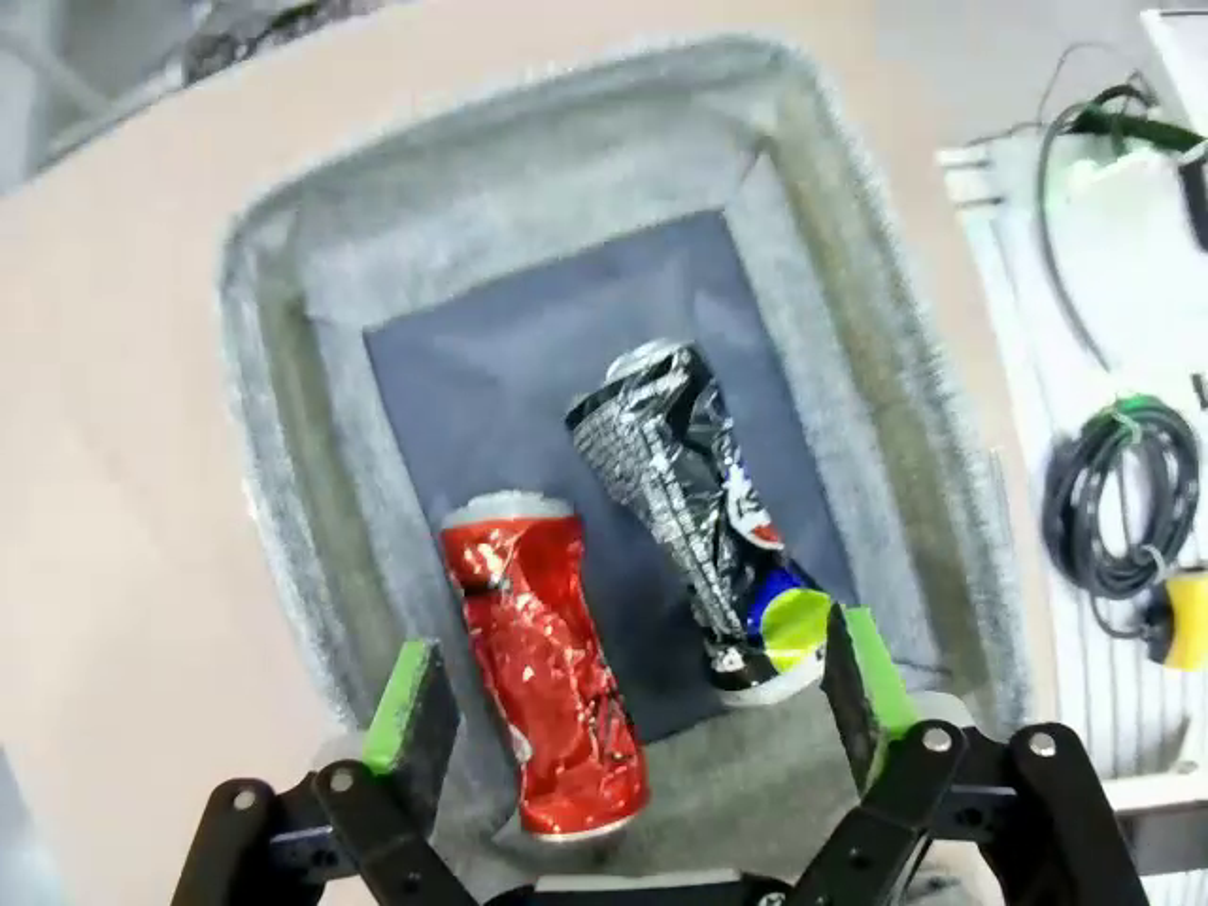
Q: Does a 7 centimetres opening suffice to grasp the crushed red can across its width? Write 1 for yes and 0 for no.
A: 1
